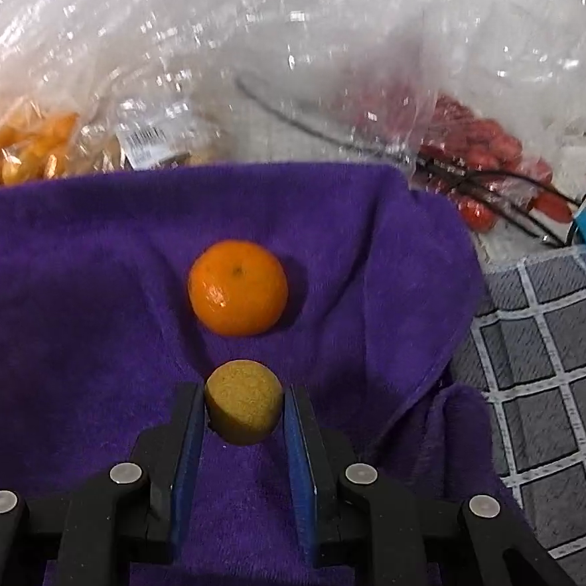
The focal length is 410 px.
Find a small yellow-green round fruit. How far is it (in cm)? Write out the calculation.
Position in the image: (244, 393)
Edges: (244, 360), (244, 445)
Apparent span = 445 − 360 = 85 px
Real span ≈ 2.5 cm
Depth = focal length × real span ÷ apparent span = 410 × 2.5 ÷ 85 = 12.1 cm
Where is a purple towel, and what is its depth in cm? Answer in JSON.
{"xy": [60, 282], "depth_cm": 21.1}
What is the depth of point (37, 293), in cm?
20.8
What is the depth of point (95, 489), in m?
0.068
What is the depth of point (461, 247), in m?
0.163
